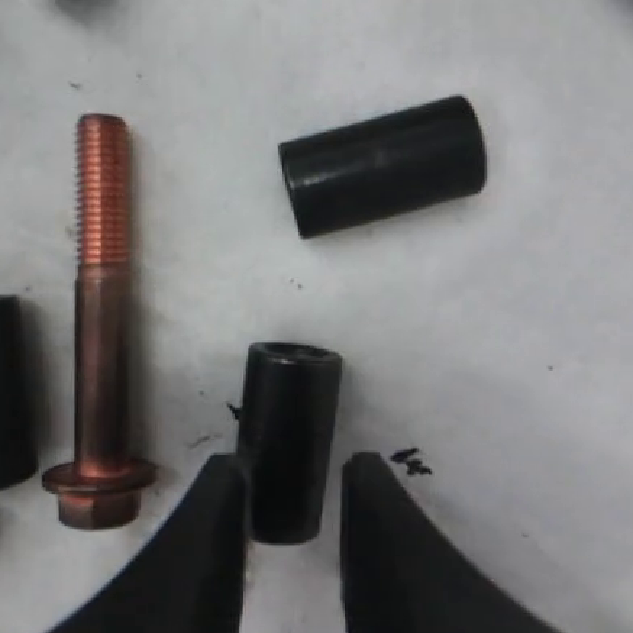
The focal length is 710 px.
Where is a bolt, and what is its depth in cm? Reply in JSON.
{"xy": [97, 306], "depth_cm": 13.1}
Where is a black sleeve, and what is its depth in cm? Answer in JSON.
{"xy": [290, 428], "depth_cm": 12.5}
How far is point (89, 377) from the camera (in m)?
0.131
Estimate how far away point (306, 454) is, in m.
0.126
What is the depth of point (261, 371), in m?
0.125
